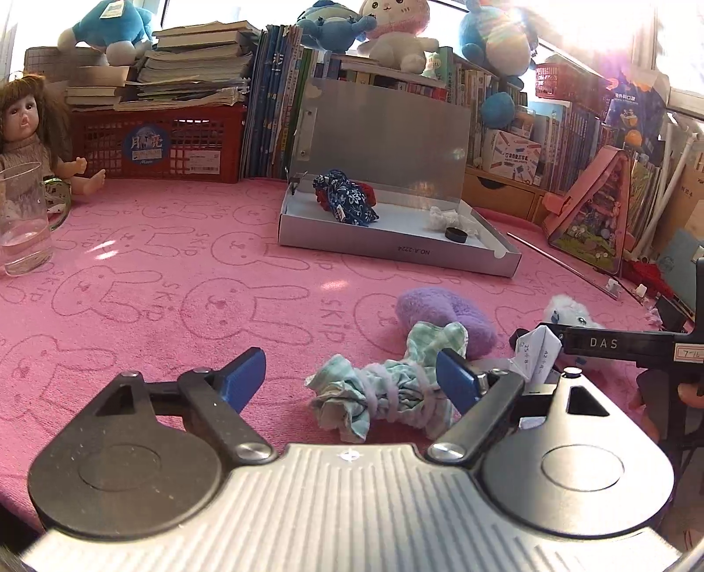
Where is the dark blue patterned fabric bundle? It is in the open grey box, towards the left end.
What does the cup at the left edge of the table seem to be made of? Clear glass or plastic
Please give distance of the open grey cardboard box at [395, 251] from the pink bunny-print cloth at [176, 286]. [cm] I'd say 23.0 centimeters.
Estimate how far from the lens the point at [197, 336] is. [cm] Roughly 21.1 centimeters.
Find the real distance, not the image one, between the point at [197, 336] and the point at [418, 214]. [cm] Around 42.3 centimeters, point to point.
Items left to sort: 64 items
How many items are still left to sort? There are 64 items left to sort.
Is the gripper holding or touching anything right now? The pale green checked cloth bundle is between its jaws and seems to touch the right one, but it's not clear that it is being gripped.
